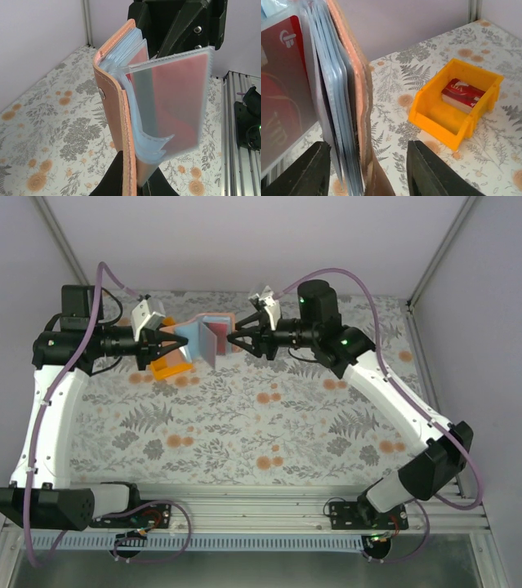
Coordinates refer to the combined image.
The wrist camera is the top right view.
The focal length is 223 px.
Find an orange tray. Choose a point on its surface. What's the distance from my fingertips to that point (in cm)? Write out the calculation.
Where the fingertips would meet: at (371, 152), depth: about 9.5 cm
Orange tray: at (440, 114), depth: about 51.3 cm
Forward = object depth - fingertip depth = 51.3 - 9.5 = 41.8 cm
Right of the fingertips: about 16.9 cm
Down from the fingertips: about 6.1 cm
Straight-line distance = sqrt(forward^2 + right^2 + down^2) = sqrt(41.8^2 + 16.9^2 + 6.1^2) = 45.5 cm
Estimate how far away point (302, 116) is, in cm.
12.2
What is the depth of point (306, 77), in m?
0.115
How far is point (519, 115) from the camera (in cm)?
46.9
